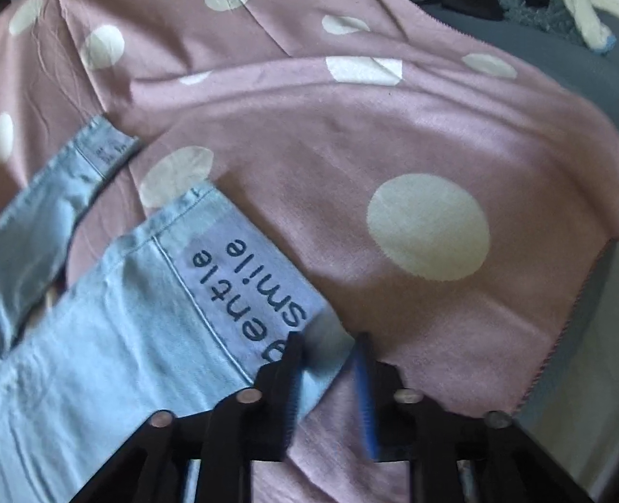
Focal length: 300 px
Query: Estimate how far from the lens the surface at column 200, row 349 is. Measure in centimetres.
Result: approximately 13 centimetres
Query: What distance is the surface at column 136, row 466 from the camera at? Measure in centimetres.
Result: approximately 5 centimetres
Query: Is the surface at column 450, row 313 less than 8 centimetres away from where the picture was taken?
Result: no
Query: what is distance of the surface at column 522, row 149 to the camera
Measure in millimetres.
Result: approximately 168 millimetres
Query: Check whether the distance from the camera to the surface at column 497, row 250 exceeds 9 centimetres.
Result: yes
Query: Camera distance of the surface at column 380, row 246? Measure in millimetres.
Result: approximately 153 millimetres
